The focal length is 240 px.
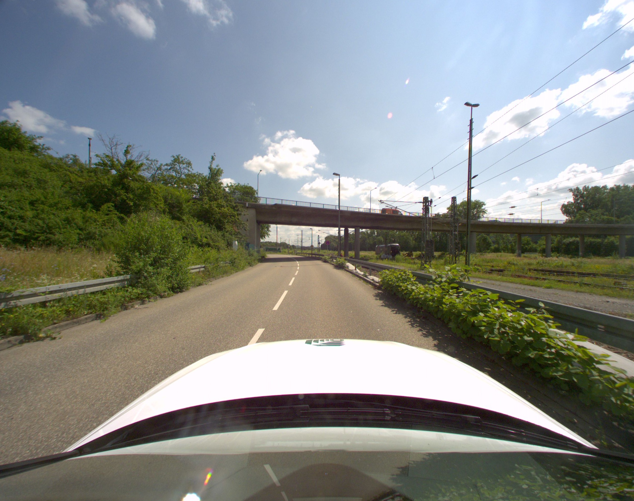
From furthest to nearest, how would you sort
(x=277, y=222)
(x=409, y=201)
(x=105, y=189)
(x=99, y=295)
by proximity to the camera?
(x=277, y=222), (x=409, y=201), (x=105, y=189), (x=99, y=295)

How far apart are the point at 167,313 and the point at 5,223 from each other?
1418 cm

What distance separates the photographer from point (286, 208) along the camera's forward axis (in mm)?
34744

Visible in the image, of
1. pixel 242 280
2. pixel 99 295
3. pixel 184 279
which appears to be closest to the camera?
pixel 99 295

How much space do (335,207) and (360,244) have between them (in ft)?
33.7

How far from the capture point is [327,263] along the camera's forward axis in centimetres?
2612

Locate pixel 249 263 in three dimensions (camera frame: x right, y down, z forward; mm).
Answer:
(-7200, 1441, 23622)

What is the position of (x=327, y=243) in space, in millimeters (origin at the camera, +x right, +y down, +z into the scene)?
(846, -809, 33152)

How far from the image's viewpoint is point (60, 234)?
13371 mm

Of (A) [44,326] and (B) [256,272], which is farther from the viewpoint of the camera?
(B) [256,272]

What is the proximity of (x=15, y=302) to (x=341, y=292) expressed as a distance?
24.8 ft

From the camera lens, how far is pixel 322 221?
41378mm

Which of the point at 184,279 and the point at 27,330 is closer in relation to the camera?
the point at 27,330

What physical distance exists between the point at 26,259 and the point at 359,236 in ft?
136

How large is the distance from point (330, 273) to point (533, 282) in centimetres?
1060

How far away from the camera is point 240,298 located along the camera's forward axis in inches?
305

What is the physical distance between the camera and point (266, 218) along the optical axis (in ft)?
119

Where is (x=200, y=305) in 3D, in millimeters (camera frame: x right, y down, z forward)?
(-3444, 1592, 6763)

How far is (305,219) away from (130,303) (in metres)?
33.8

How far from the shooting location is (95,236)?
1419 cm

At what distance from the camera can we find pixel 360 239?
46123mm

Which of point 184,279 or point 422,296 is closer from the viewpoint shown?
point 422,296

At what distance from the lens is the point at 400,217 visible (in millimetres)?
45361
